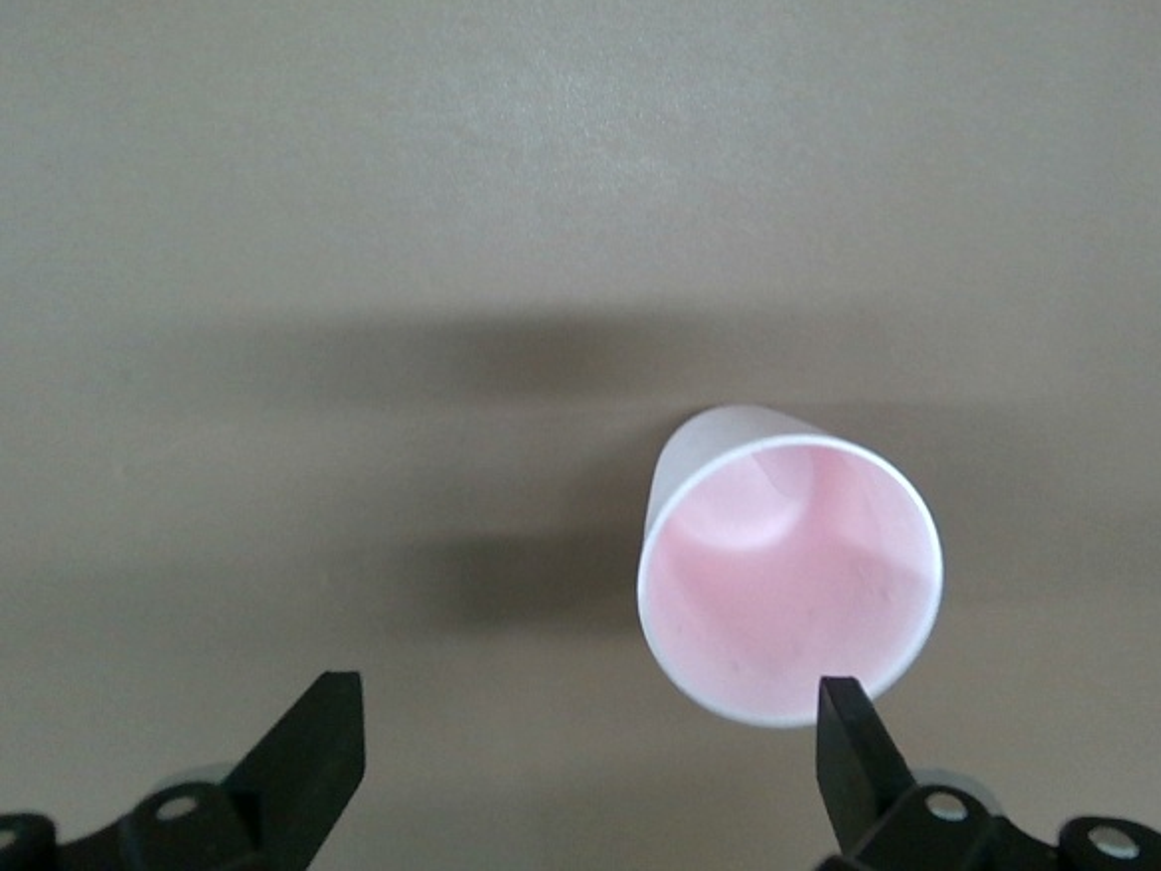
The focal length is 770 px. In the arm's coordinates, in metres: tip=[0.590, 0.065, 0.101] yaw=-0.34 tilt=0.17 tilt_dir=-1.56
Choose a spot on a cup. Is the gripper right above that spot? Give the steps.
Cup: at (792, 551)
Spot straight below the gripper: (594, 510)
Offset right in the image ~ 0.065 m
Offset up in the image ~ -0.009 m
Image right, in the arm's axes = (cos(yaw), sin(yaw)) = (cos(-0.34), sin(-0.34)) = (0.943, -0.333)
Image up, in the arm's axes = (-sin(yaw), cos(yaw)) = (0.333, 0.943)
Move = offset right * image right + offset up * image up = 0.065 * (0.943, -0.333) + (-0.009) * (0.333, 0.943) = (0.058, -0.030) m
New position = tip + move = (0.590, 0.065) + (0.058, -0.030) = (0.648, 0.035) m
Length of the move = sqrt(0.058**2 + (-0.030)**2) = 0.065 m
Lined up (within 0.02 m)? 0.065 >= 0.02, so no
